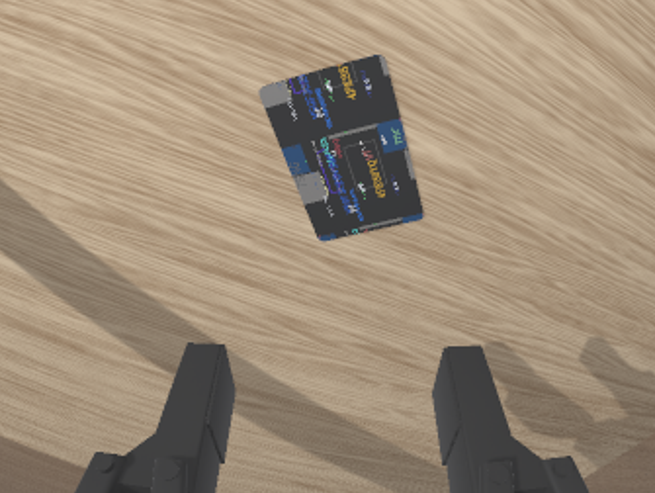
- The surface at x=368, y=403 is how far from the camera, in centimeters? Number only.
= 34.8
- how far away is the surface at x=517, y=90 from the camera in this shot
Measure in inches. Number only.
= 7.6
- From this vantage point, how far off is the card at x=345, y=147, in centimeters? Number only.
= 21.4
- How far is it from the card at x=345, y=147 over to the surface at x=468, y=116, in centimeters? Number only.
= 5.6
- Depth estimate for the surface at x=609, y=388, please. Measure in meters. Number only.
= 0.343
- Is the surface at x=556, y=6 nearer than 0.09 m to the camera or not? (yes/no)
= No
